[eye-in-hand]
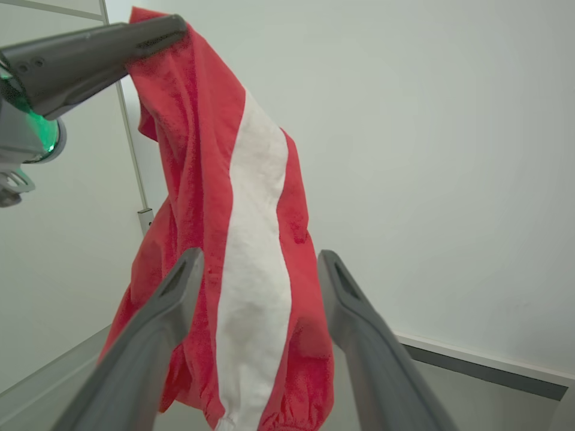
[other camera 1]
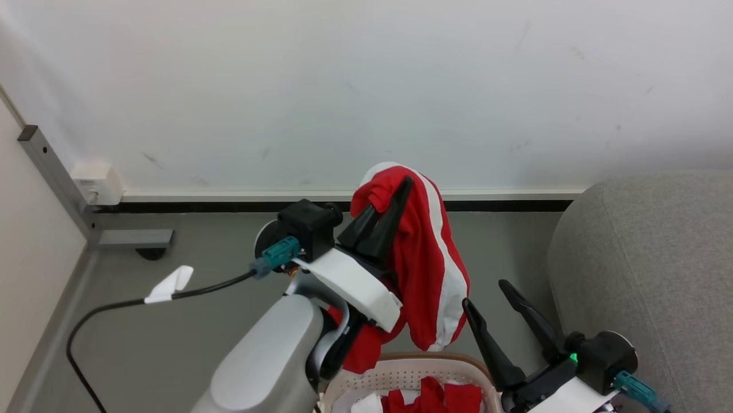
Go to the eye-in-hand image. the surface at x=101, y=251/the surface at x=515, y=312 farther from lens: the surface at x=101, y=251
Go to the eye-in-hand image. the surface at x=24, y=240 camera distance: 59.7 centimetres
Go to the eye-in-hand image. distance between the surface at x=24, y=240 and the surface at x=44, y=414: 43.8 centimetres
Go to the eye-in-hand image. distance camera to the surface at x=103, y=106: 76.7 centimetres
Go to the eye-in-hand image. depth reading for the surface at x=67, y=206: 68.0 centimetres
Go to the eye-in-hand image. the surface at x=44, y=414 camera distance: 62.3 centimetres
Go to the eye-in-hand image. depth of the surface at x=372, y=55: 60.0 centimetres
